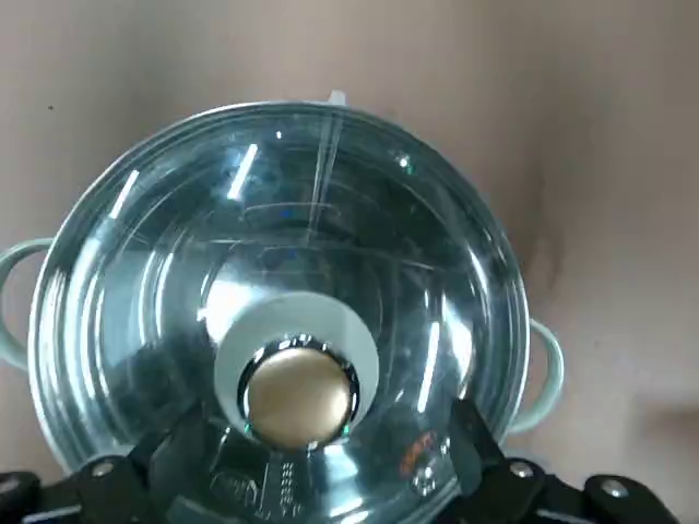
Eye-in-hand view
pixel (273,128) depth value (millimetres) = 203
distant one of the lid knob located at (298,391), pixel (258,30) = pixel (258,30)
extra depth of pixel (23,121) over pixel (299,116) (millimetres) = 108
